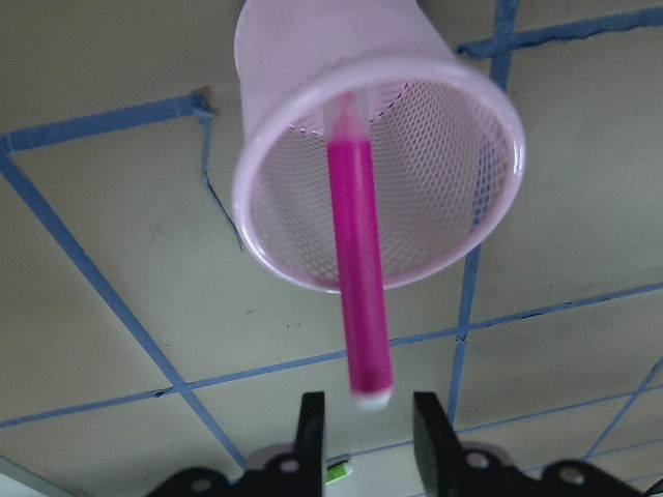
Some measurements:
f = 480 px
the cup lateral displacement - left by 17 mm
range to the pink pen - 134 mm
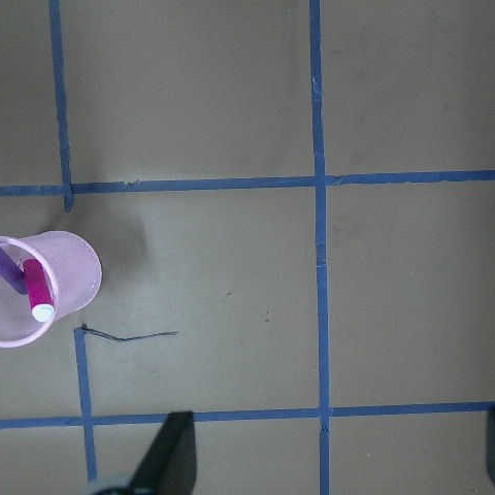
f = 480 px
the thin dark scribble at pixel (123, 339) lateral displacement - left by 194 mm
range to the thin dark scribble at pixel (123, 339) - 485 mm
